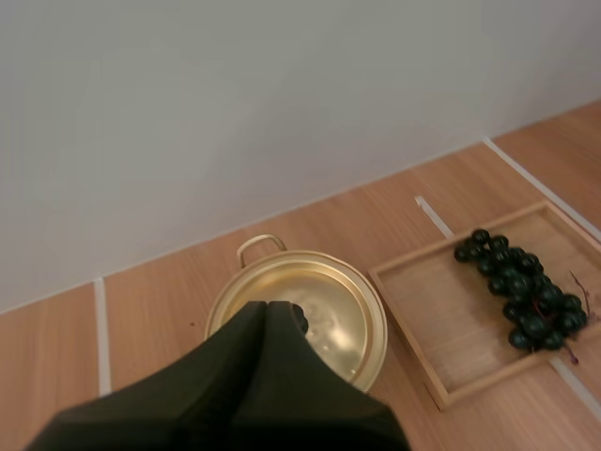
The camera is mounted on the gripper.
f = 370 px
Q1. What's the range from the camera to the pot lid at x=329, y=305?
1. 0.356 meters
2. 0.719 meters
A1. 1.

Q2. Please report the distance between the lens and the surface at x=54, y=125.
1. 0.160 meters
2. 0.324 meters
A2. 2.

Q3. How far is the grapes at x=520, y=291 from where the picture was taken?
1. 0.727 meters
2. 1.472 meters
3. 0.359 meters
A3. 3.

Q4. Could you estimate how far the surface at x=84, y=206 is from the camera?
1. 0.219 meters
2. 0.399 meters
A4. 2.

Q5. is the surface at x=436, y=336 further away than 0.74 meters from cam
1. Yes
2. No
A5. 2.

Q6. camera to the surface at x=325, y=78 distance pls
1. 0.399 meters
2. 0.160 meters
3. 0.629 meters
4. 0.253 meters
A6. 1.

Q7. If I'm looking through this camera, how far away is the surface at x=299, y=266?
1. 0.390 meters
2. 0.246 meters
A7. 1.

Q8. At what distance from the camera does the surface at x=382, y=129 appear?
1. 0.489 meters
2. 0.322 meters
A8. 1.

